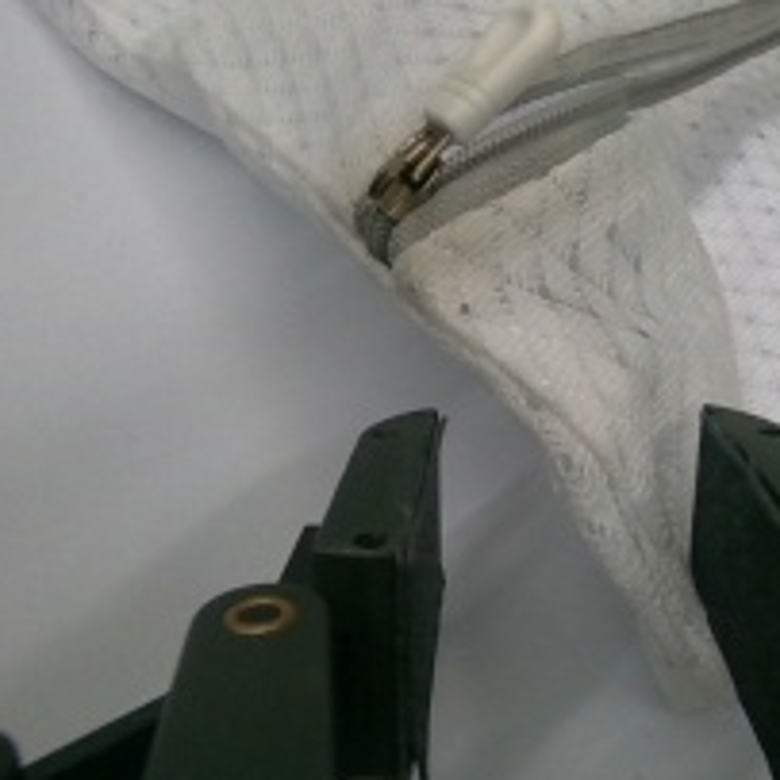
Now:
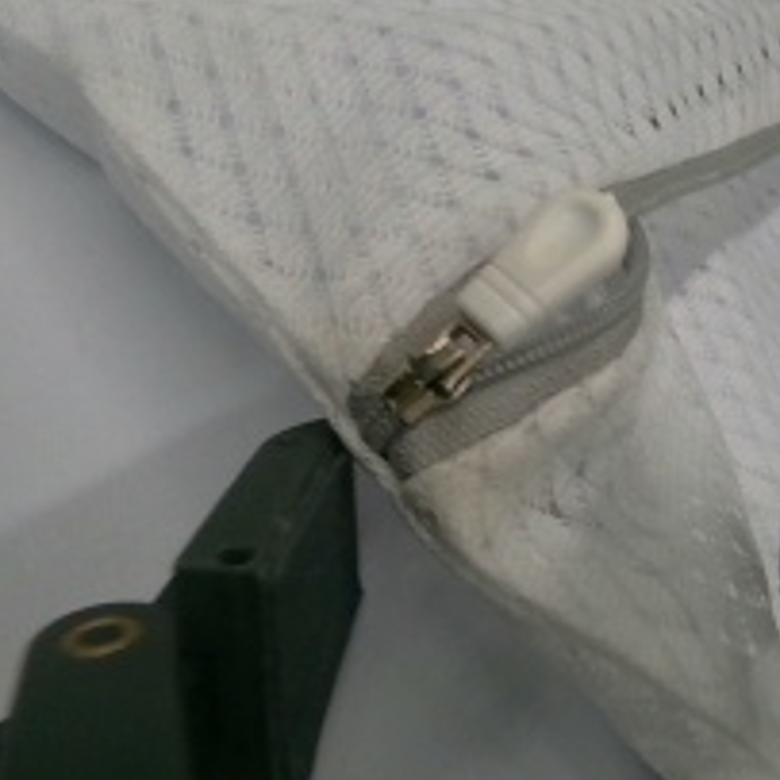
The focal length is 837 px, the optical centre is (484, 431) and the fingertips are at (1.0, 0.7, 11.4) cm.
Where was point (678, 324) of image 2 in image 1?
[712, 220]
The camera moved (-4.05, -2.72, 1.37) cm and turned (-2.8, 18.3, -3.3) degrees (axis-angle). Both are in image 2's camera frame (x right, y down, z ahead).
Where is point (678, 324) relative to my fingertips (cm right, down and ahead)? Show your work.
In image 1: (712, 220)
Lens distortion: small
Without the rotation = (712, 220) rotated by (2.8, -18.3, 3.3) degrees = (453, 190)
Disparity in x = 453 - 678 = -225 px
Pixels from centre = 453 - 484 = -31 px
Depth = (focal length × move right - pixels from centre × move ahead) / disparity = (837 × (-4.05) - (-31) × 1.37) / (-225) = (-3389.85 - (-42.47)) / (-225) = -3347.38 / (-225) = 14.9 cm
Right of the camera = (x - centre x) × depth / focal length = (678 - 484) × 14.9 / 837 = 3.5 cm
Down from the camera = (y - centre y) × depth / focal length = (324 - 431) × 14.9 / 837 = -1.9 cm
From the fingertips = (right, down, depth) - fingertips = (3.5, -1.9, 14.9) - (1.0, 0.7, 11.4) = (2.5, -2.6, 3.5) cm
Between the fingers? no
